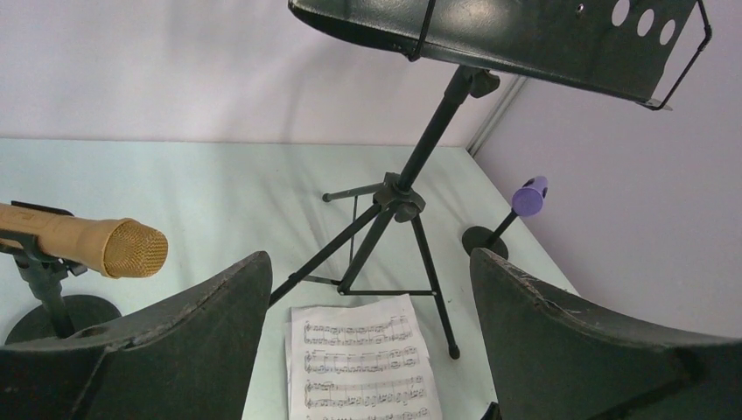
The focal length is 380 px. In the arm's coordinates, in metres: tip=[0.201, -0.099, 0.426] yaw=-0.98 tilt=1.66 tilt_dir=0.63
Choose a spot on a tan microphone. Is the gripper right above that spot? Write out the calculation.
Tan microphone: at (119, 247)
Where the gripper would land: below the picture
Offset right in the picture ≈ -0.147 m
Offset up in the picture ≈ 0.091 m
Picture right, in the arm's axes = (cos(yaw), sin(yaw)) = (cos(-0.98), sin(-0.98)) = (0.557, -0.830)
Picture up, in the arm's axes = (-sin(yaw), cos(yaw)) = (0.830, 0.557)
Move = offset right × picture right + offset up × picture up = -0.147 × (0.557, -0.830) + 0.091 × (0.830, 0.557) = (-0.006, 0.173) m
Goal = tip + move = (0.201, -0.099) + (-0.006, 0.173) = (0.195, 0.074) m
Length of the move = √((-0.006)² + 0.173²) = 0.173 m
Lined up (within 0.02 m)? 0.173 ≥ 0.02, so no
